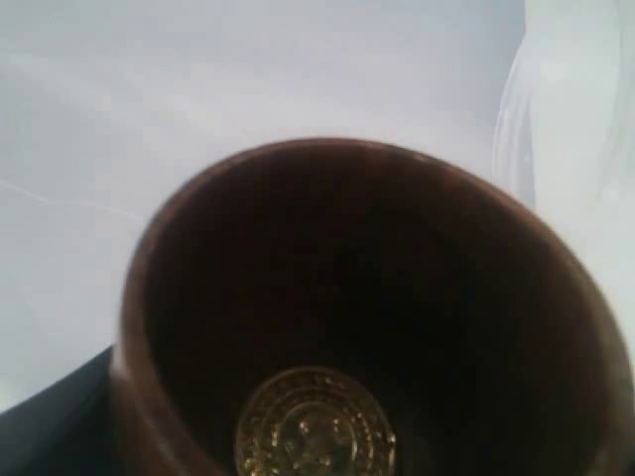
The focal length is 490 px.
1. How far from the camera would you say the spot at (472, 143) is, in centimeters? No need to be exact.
59 cm
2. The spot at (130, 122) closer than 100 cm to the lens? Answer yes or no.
yes
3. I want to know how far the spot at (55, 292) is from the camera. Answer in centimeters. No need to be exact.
49 cm
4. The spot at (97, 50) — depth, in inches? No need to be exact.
24 in
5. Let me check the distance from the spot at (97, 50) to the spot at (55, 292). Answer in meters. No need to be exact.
0.31 m
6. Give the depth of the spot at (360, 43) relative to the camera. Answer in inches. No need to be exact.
25 in
